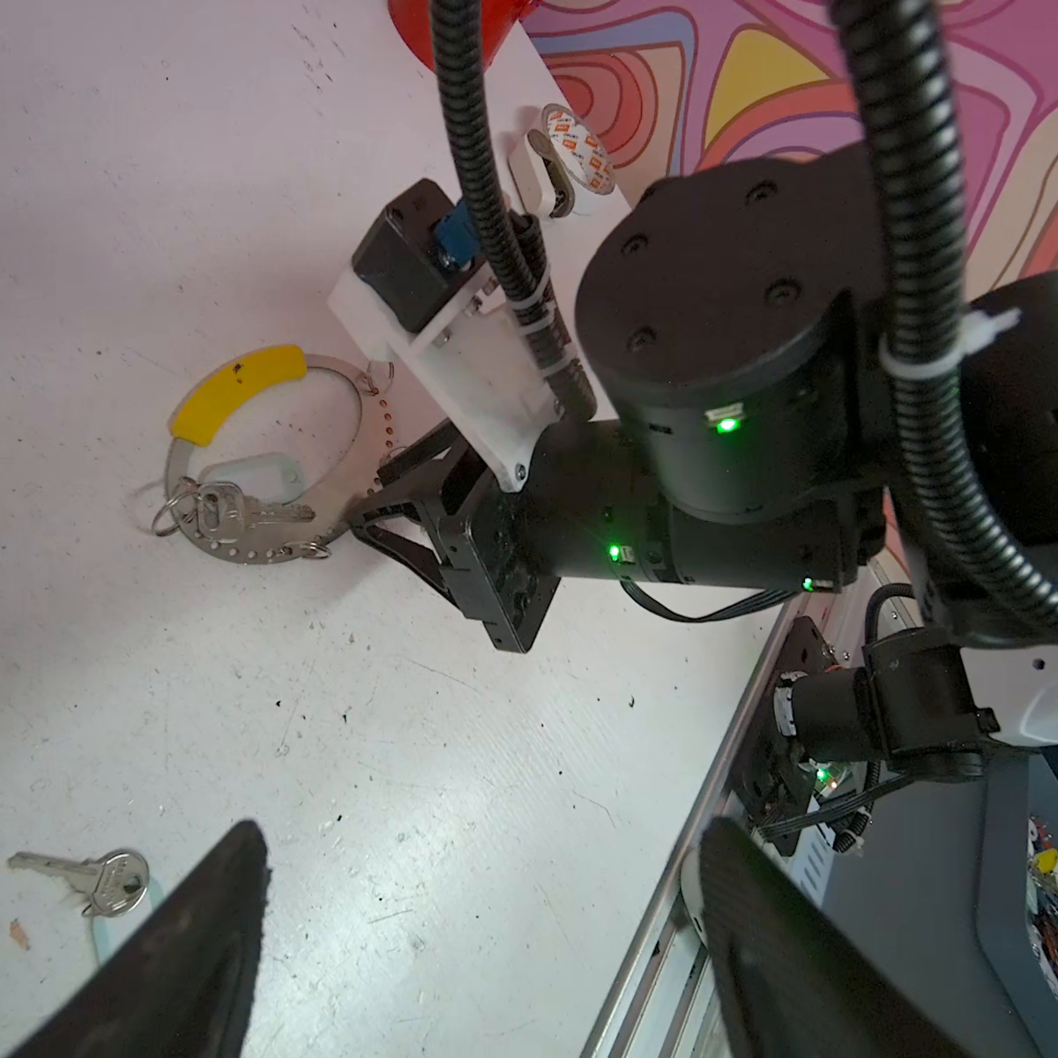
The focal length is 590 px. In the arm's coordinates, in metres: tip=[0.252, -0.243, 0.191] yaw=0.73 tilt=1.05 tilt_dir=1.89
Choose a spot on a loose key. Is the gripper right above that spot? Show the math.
Loose key: pixel (110, 884)
Going straight down, the gripper lands at: (207, 845)
Offset right in the picture ≈ -0.031 m
Offset up in the picture ≈ -0.010 m
Picture right, in the arm's axes = (cos(yaw), sin(yaw)) = (cos(0.73), sin(0.73)) = (0.745, 0.667)
Picture up, in the arm's axes = (-sin(yaw), cos(yaw)) = (-0.667, 0.745)
Move = offset right * picture right + offset up * picture up = -0.031 * (0.745, 0.667) + (-0.010) * (-0.667, 0.745) = (-0.016, -0.028) m
Target = tip + move = (0.252, -0.243) + (-0.016, -0.028) = (0.236, -0.271) m
Distance to move = sqrt((-0.016)^2 + (-0.028)^2) = 0.032 m
Lined up (within 0.02 m)? 0.032 >= 0.02, so no
